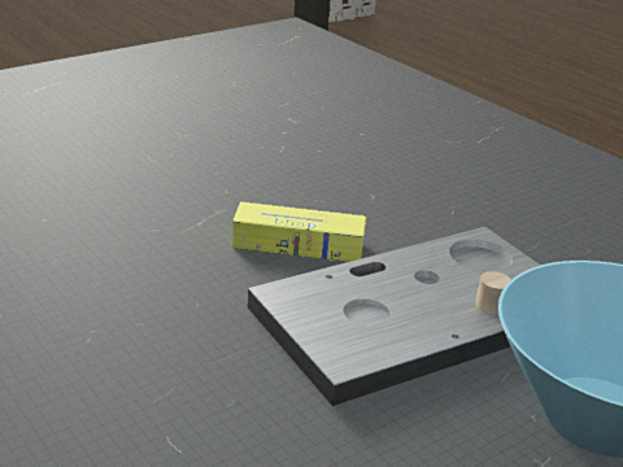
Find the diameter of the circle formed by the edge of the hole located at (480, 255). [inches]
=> 1.7
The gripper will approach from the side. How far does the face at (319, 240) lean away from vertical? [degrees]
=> 0
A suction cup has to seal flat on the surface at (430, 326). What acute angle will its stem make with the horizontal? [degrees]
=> 90
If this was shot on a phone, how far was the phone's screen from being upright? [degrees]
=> 30
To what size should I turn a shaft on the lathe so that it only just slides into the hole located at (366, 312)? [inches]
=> 1.1
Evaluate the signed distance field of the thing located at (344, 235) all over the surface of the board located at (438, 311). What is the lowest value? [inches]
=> 0.6
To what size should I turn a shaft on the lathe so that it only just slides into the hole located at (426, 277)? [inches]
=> 0.7
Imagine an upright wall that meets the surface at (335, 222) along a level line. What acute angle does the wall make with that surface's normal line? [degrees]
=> 0
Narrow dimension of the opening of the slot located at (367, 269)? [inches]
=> 0.5
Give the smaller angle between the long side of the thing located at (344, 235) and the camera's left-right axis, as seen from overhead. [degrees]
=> 6
